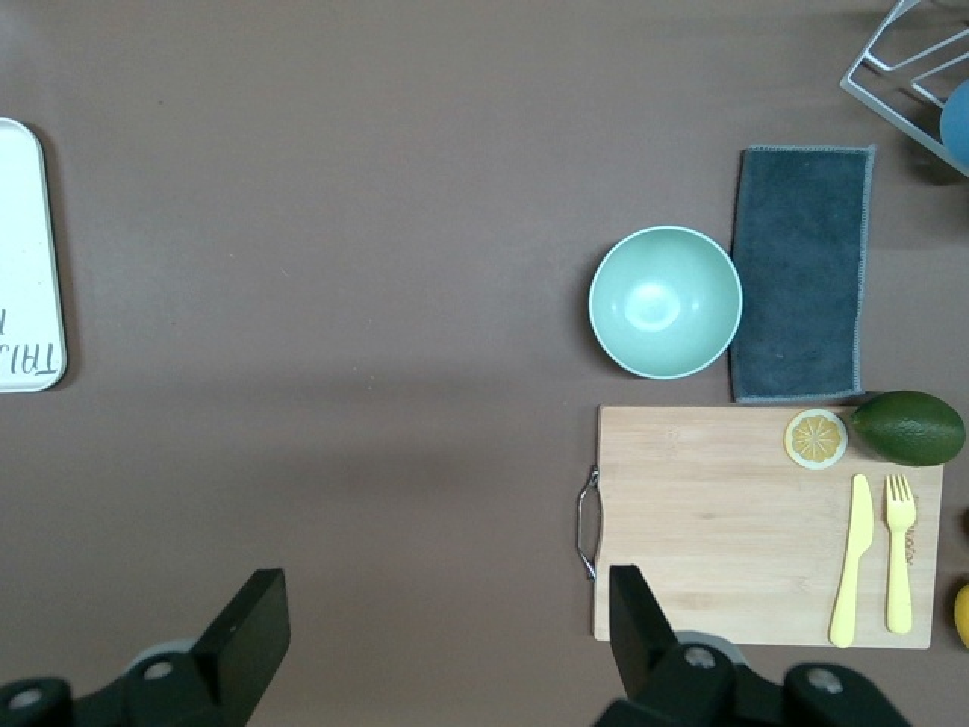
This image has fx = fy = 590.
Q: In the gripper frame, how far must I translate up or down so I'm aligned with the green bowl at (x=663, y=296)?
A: 8.0 cm up.
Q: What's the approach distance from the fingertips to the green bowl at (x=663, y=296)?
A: 39.6 cm.
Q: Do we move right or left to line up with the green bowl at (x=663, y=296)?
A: Right.
